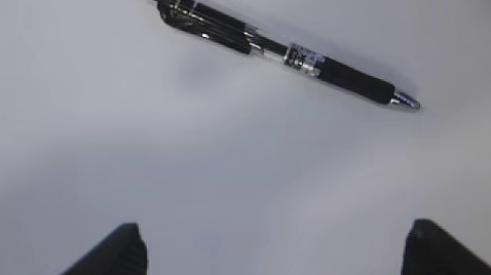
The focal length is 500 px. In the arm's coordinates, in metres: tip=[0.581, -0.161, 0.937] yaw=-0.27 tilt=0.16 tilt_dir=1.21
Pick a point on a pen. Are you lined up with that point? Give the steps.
Pen: at (280, 54)
Where the gripper would land: (263, 105)
Gap right in the image ≈ 0.009 m
Gap up in the image ≈ 0.026 m
Image right, in the arm's axes = (cos(yaw), sin(yaw)) = (cos(-0.27), sin(-0.27)) = (0.964, -0.267)
Image up, in the arm's axes = (-sin(yaw), cos(yaw)) = (0.267, 0.964)
Move = gap right · image right + gap up · image up = 0.009 · (0.964, -0.267) + 0.026 · (0.267, 0.964) = (0.016, 0.023) m
Target = tip + move = (0.581, -0.161) + (0.016, 0.023) = (0.597, -0.138) m
Distance to move = √(0.016² + 0.023²) = 0.028 m
Lined up (within 0.02 m)? 0.028 ≥ 0.02, so no
